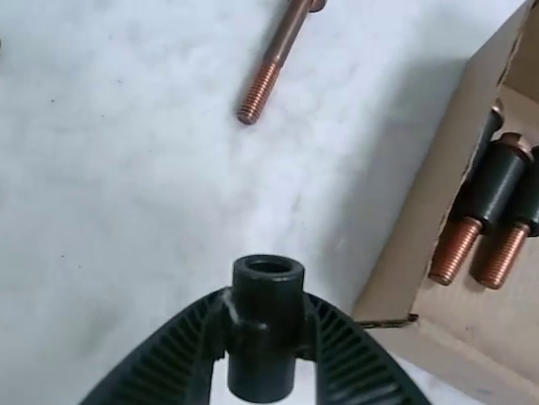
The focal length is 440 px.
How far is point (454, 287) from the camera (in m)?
0.18
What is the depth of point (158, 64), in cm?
18.5
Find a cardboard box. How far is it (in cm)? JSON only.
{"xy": [396, 267], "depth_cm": 15.8}
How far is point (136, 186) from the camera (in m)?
0.17
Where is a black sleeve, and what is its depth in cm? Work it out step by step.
Position in the image: (267, 285)
Edge pixels: (264, 255), (270, 402)
Apparent size = sqrt((270 - 264)^2 + (402 - 255)^2) = 147 px
Physical size ≈ 4.1 cm
Depth = focal length * physical size / apparent size = 440 * 4.1 / 147 = 12.3 cm
